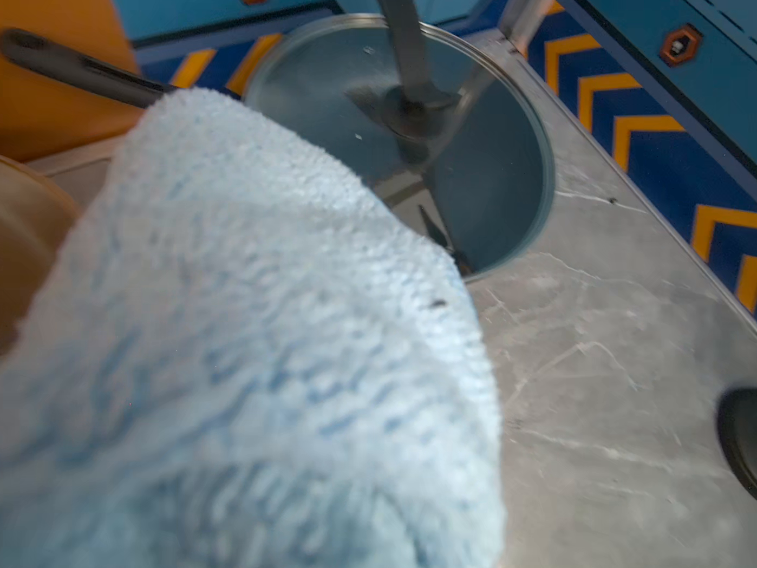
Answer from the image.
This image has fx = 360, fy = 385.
(1) How close are the fingertips to the black pan handle located at (32, 51), distance-wise?
Solution: Around 37.8 cm to the black pan handle located at (32, 51).
